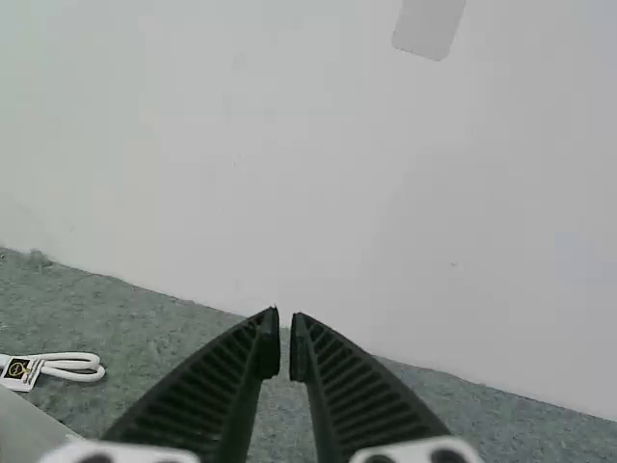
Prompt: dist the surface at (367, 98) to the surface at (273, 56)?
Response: 10.9 cm

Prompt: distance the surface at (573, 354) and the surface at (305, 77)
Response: 40.0 cm

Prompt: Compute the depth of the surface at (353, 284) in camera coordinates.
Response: 49.7 cm

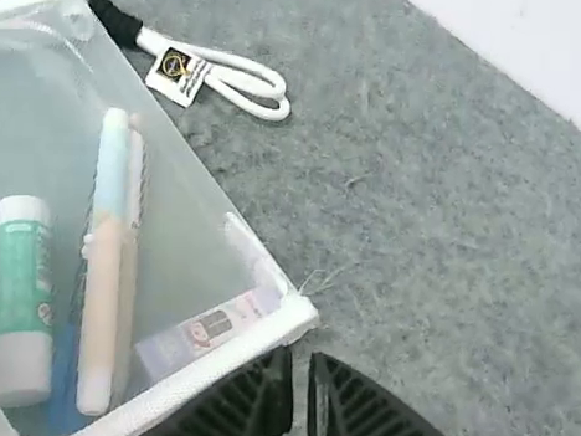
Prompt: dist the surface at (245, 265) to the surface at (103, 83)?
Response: 14.4 cm

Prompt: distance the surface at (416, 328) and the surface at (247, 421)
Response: 21.6 cm

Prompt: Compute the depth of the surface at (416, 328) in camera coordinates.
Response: 30.2 cm

